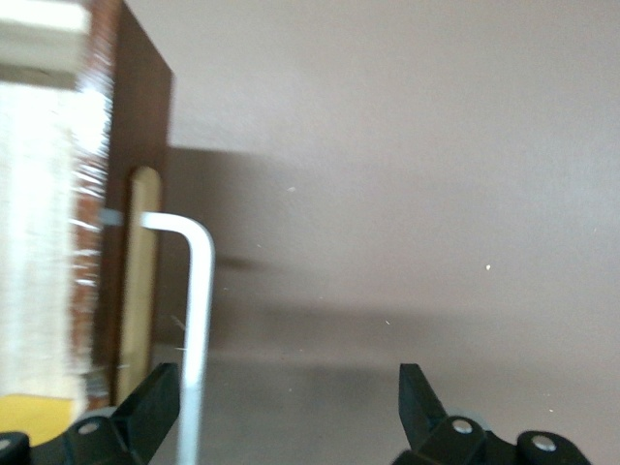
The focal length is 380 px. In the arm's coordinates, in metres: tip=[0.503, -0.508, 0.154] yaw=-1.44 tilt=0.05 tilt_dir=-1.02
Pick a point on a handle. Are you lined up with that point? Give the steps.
Handle: pixel (199, 292)
Spot straight below the gripper: (292, 295)
Offset right in the image ≈ -0.042 m
Offset up in the image ≈ 0.036 m
Image right, in the arm's axes = (cos(yaw), sin(yaw)) = (cos(-1.44), sin(-1.44)) = (0.130, -0.991)
Image up, in the arm's axes = (-sin(yaw), cos(yaw)) = (0.991, 0.130)
Move = offset right × image right + offset up × image up = -0.042 × (0.130, -0.991) + 0.036 × (0.991, 0.130) = (0.030, 0.046) m
Goal = tip + move = (0.503, -0.508) + (0.030, 0.046) = (0.533, -0.462) m
Distance to move = √(0.030² + 0.046²) = 0.055 m
Lined up (within 0.02 m)? 0.055 ≥ 0.02, so no
